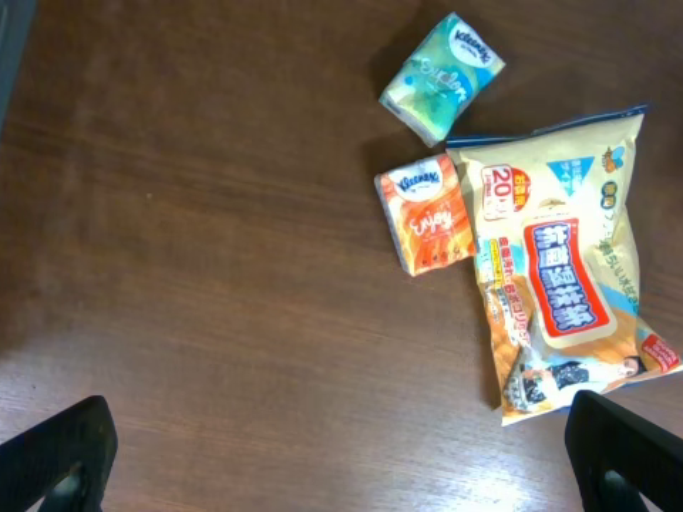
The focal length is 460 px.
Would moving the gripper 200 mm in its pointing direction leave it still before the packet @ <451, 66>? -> Yep
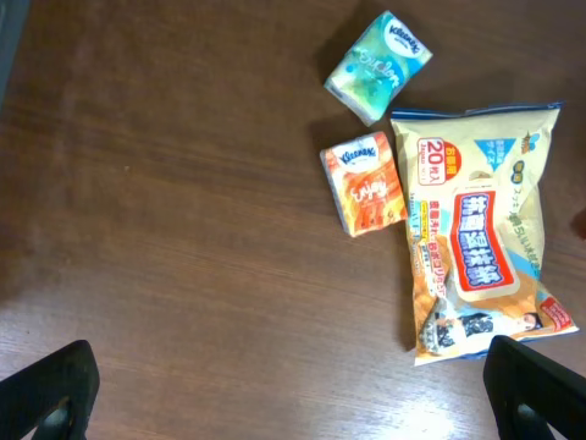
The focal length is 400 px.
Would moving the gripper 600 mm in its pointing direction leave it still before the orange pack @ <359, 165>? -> Nope
